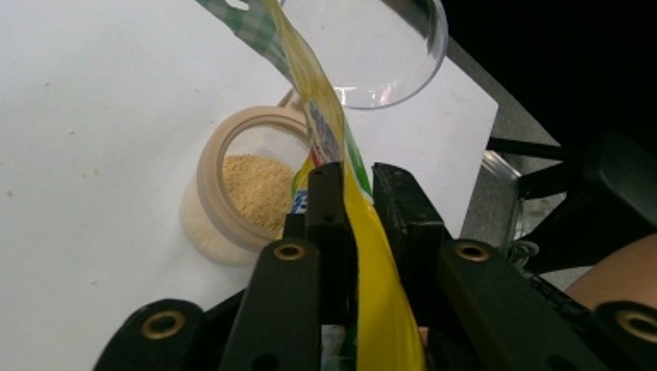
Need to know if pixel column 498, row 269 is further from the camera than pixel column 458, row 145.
nope
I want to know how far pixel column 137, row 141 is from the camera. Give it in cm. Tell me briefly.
That's 25.4 cm.
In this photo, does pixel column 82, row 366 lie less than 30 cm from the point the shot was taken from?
yep
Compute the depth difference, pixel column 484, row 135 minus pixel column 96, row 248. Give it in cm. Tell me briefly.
Pixel column 484, row 135 sits 20.2 cm further back.
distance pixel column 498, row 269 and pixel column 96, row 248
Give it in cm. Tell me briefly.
23.6 cm
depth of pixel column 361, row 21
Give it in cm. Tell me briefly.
It's 17.4 cm away.
